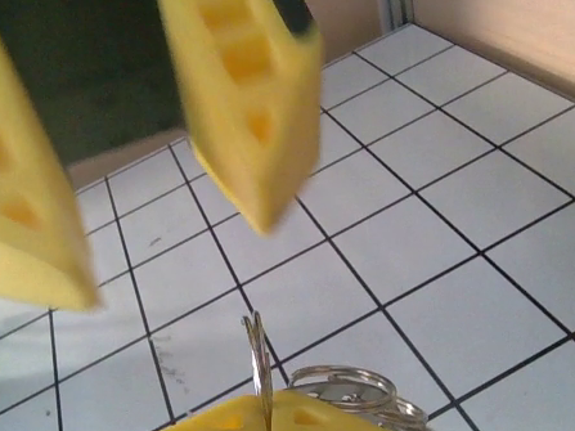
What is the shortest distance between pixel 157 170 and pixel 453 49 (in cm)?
42.5

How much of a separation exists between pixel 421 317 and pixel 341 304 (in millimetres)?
69

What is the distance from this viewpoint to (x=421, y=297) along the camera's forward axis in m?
0.44

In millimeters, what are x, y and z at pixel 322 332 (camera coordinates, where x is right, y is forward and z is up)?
(30, 436, -101)

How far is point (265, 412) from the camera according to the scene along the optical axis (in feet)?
0.26

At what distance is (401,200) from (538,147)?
144 mm

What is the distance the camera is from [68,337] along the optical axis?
510mm

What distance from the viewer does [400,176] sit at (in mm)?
546

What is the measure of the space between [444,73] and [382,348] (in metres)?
0.39

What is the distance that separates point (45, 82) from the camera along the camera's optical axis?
133 millimetres

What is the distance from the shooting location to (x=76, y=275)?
8.0cm

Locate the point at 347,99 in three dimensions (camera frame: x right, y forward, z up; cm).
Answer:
(7.8, 67.6, 15.1)

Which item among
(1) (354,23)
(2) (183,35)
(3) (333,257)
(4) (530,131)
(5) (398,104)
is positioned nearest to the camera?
(2) (183,35)

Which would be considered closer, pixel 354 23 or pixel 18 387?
pixel 18 387

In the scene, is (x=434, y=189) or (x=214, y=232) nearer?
(x=434, y=189)

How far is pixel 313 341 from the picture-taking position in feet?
1.42

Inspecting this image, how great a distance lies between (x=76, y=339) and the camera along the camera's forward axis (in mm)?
506
